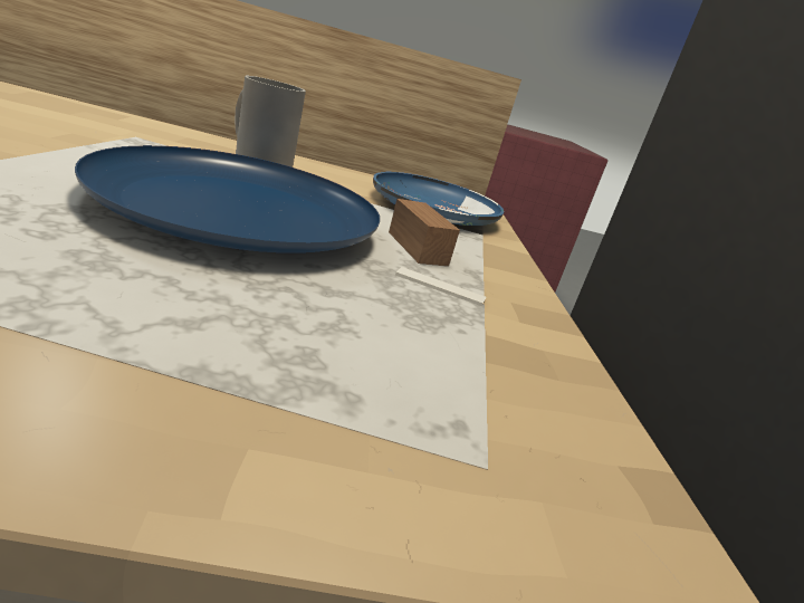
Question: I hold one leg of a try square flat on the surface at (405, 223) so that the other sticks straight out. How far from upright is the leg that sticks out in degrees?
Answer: 90

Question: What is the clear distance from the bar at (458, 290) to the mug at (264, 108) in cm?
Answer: 25.5

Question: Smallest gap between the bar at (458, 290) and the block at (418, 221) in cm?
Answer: 3.2

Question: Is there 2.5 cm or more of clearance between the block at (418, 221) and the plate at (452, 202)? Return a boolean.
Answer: True

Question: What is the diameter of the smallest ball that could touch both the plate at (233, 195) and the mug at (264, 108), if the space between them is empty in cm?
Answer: 1.0

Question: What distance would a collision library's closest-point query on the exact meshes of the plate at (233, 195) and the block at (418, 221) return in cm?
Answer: 2.4

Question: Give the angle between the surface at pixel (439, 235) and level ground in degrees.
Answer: 90

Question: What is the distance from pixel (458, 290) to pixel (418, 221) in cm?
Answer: 9.2

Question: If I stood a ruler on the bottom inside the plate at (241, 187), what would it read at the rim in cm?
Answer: 2.1

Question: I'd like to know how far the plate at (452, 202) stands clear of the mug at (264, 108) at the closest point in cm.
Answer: 10.3

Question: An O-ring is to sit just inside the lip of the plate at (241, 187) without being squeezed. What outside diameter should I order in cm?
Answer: 26.6

